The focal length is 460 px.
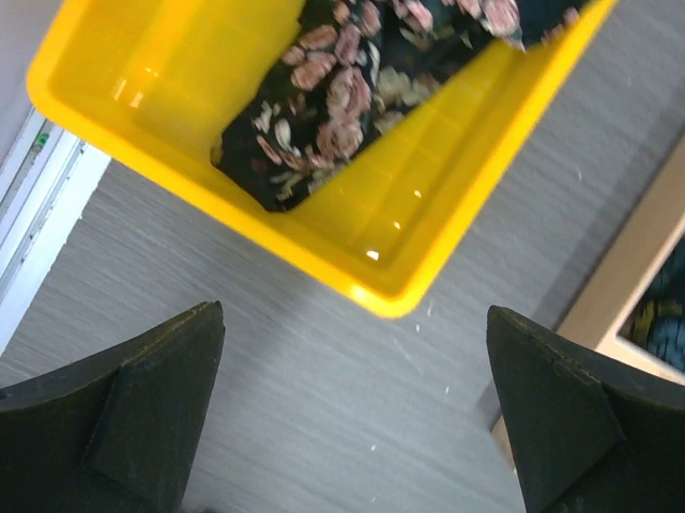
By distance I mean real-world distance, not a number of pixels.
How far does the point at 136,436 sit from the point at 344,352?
0.256 m

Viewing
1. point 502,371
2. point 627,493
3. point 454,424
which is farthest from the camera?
point 454,424

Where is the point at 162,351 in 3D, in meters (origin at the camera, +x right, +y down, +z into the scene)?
(-0.040, 0.021, 0.106)

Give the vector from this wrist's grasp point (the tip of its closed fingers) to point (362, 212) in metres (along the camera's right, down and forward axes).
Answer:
(0.011, -0.050, 0.177)

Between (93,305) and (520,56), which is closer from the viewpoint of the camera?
(520,56)

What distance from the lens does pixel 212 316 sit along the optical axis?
0.461 feet

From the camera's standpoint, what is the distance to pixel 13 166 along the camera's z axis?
315 mm

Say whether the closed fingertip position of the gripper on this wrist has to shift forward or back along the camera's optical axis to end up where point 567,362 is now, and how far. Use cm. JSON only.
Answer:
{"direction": "back", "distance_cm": 5.7}

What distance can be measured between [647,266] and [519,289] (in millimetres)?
84

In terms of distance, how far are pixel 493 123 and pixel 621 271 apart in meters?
0.138

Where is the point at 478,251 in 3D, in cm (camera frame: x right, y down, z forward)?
(10.0, -0.4, 33.4)

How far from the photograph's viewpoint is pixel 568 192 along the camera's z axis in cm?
32.7

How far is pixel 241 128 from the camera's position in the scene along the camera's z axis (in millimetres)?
298

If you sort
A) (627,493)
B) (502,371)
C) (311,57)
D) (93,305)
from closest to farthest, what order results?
(627,493) → (502,371) → (311,57) → (93,305)

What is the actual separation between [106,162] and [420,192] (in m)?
0.215

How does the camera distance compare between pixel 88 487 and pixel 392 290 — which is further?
pixel 392 290

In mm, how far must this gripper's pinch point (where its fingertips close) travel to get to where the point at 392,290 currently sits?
143

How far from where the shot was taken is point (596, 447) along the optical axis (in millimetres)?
79

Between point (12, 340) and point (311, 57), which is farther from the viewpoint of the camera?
point (12, 340)

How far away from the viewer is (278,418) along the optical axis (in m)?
0.352

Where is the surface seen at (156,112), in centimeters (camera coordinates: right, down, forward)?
(-12.3, -9.6, 31.1)

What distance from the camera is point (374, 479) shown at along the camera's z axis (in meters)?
0.362

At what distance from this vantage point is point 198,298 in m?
0.335

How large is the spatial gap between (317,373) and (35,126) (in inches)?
10.04

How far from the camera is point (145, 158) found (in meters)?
0.260

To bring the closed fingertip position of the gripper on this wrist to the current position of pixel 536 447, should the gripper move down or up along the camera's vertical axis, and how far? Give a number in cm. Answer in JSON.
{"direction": "down", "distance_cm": 2.6}

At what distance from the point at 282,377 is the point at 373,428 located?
8.1 centimetres
